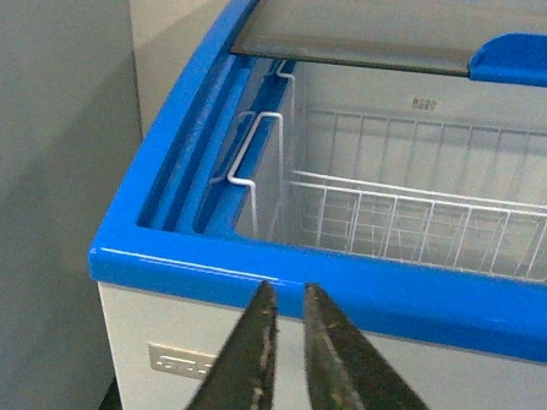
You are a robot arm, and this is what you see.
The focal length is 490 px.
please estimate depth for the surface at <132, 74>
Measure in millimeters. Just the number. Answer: 860
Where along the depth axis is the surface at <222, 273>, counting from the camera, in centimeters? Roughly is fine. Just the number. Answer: 25
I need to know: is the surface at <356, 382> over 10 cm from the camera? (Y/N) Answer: N
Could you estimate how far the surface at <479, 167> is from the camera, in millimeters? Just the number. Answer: 777
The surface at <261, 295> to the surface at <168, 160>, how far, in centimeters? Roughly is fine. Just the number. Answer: 23
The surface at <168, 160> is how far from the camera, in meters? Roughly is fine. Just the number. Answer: 0.31
